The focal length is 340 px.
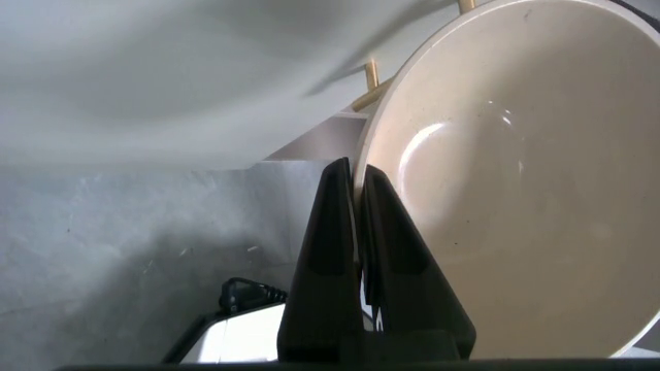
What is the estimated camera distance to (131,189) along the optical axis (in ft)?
2.301

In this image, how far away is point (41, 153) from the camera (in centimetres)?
40.6

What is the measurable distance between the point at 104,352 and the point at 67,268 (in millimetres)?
180

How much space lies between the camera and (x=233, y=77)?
0.284 meters

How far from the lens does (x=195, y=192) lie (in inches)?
30.08

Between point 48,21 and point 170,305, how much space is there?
658 millimetres

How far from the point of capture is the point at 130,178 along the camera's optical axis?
0.700m

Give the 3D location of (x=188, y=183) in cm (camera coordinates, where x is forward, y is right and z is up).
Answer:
(75.9, -31.6, 1.4)

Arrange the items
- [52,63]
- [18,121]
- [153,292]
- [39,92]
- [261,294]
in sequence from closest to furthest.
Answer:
[52,63] → [39,92] → [18,121] → [261,294] → [153,292]

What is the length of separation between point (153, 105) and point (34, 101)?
87 millimetres

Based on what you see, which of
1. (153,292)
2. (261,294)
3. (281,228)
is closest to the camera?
(261,294)

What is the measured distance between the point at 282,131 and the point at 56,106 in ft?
0.852

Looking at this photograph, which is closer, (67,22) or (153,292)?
(67,22)

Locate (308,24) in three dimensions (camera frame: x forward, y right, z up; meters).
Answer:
(0.222, -0.012, 0.111)

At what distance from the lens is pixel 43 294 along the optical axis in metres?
0.613

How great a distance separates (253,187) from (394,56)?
0.602m

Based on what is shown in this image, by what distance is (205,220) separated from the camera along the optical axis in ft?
2.519

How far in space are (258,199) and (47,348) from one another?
19.27 inches

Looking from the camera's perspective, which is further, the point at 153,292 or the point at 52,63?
the point at 153,292

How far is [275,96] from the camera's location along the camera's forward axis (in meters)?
0.345

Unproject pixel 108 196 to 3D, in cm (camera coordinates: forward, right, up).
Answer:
(68.1, -44.7, -1.3)

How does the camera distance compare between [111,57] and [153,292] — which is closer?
[111,57]

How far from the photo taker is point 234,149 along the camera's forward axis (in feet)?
1.832
